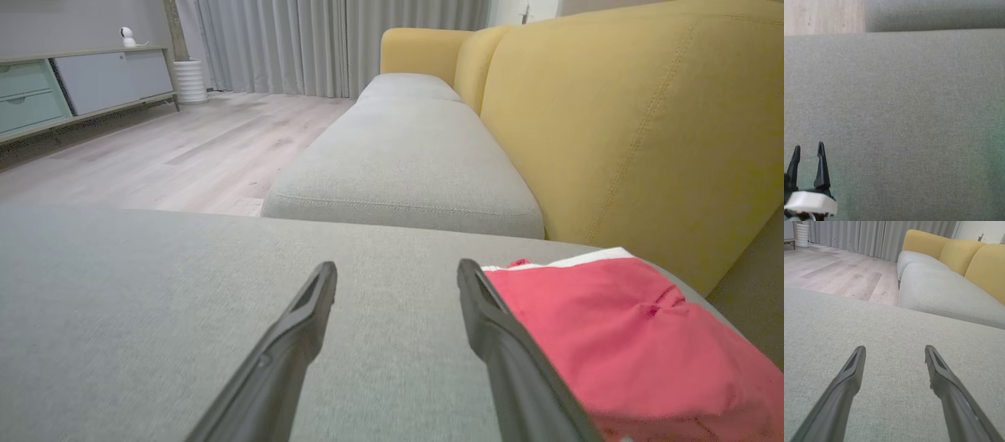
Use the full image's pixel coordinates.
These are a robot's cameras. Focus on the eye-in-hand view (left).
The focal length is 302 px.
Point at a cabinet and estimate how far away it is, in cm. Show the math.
Location: (74, 85)
Opposite edges: (107, 53), (120, 105)
Size in the image = √((120 - 107)² + (105 - 53)²) = 54 px
Physical size ≈ 32.6 cm
Depth = focal length · physical size / size in the image = 302 · 32.6 / 54 = 182.3 cm
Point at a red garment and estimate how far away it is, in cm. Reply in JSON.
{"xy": [618, 343], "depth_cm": 18.5}
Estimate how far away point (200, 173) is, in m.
1.459
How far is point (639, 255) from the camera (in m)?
0.503
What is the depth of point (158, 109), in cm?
259.6
